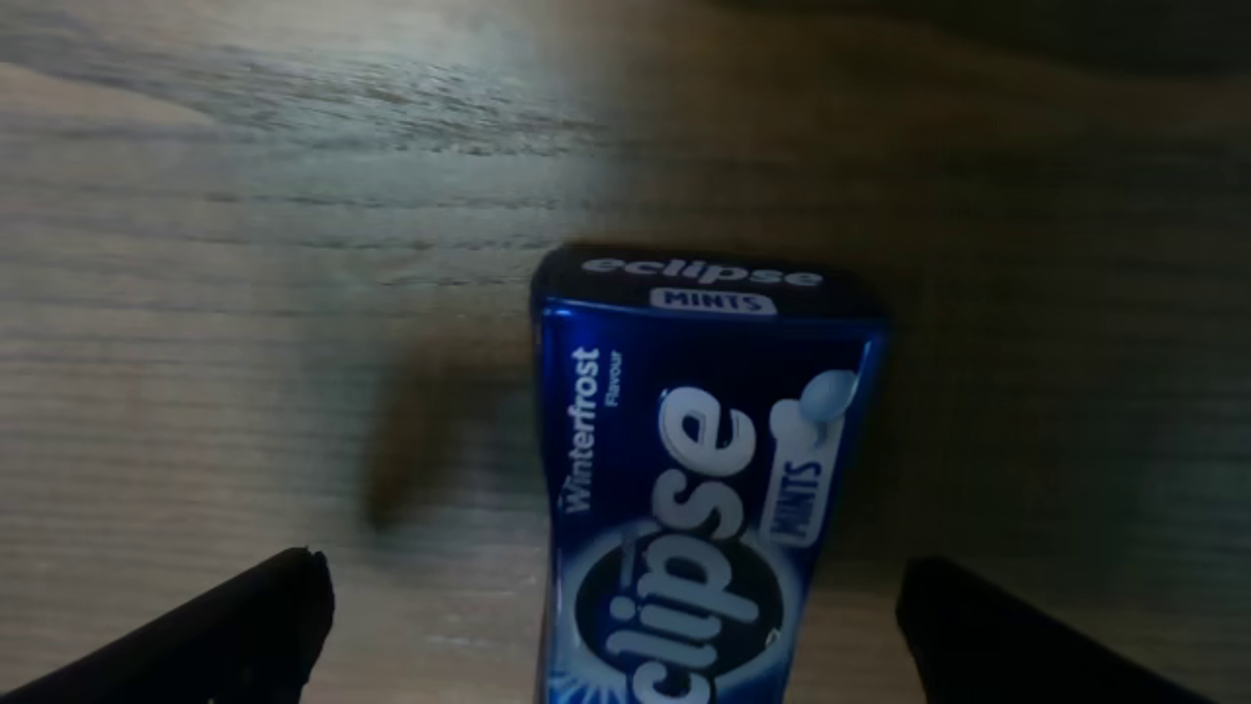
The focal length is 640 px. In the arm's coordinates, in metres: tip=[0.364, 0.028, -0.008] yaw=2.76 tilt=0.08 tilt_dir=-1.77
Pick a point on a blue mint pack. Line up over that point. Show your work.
Blue mint pack: pixel (696, 470)
Where the gripper would land: (624, 554)
Offset right in the image ≈ 0.009 m
Offset up in the image ≈ 0.026 m
Image right, in the arm's axes = (cos(yaw), sin(yaw)) = (cos(2.76), sin(2.76)) = (-0.928, 0.372)
Image up, in the arm's axes = (-sin(yaw), cos(yaw)) = (-0.372, -0.928)
Move = offset right · image right + offset up · image up = 0.009 · (-0.928, 0.372) + 0.026 · (-0.372, -0.928) = (-0.018, -0.021) m
Goal = tip + move = (0.364, 0.028) + (-0.018, -0.021) = (0.346, 0.007) m
Distance to move = √((-0.018)² + (-0.021)²) = 0.028 m
Lined up before moving (within 0.02 m)? 0.028 ≥ 0.02, so no
